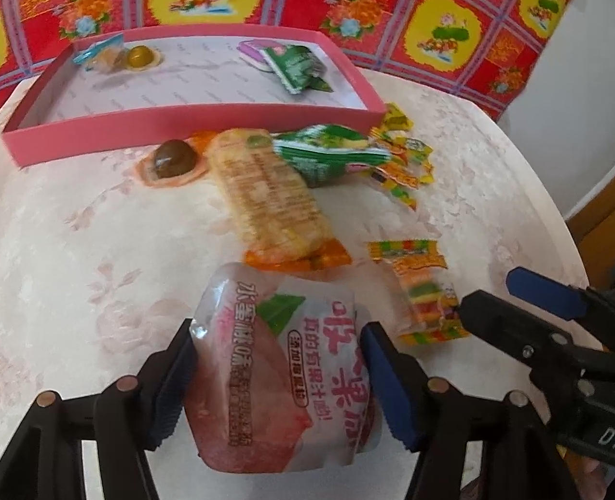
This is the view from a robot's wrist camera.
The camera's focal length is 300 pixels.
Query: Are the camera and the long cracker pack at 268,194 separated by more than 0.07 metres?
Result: yes
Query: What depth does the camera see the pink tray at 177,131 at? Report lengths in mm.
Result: 162 millimetres
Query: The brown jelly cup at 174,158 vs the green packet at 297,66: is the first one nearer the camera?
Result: yes
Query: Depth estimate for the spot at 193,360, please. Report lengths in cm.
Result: 8.9 centimetres
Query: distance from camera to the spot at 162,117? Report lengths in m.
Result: 0.147 metres
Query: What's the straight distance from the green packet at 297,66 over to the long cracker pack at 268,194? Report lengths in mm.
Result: 135 millimetres
